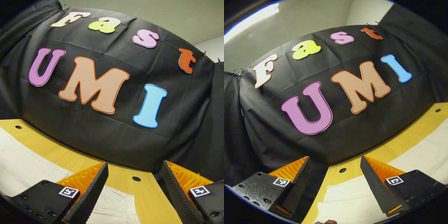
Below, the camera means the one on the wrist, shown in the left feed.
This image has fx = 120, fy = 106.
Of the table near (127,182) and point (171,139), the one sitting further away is point (171,139).
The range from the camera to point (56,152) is 51.2 cm.
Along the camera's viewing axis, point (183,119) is 63.8 cm out.
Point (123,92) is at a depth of 59.1 cm.
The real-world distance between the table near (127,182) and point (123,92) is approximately 54.2 cm.
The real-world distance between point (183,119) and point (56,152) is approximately 80.0 cm.
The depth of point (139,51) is 59.1 cm.
